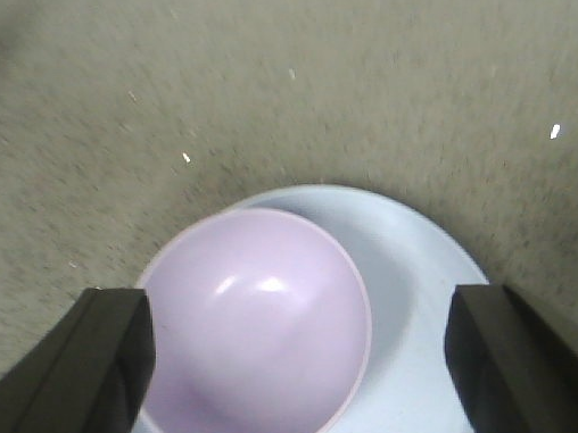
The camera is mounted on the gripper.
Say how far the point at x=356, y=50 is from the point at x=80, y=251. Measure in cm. 25
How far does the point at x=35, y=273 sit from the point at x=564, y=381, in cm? 37
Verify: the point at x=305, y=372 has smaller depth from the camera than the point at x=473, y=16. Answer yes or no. Yes
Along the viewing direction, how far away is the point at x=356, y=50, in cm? 44
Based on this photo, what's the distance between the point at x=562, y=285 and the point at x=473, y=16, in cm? 22
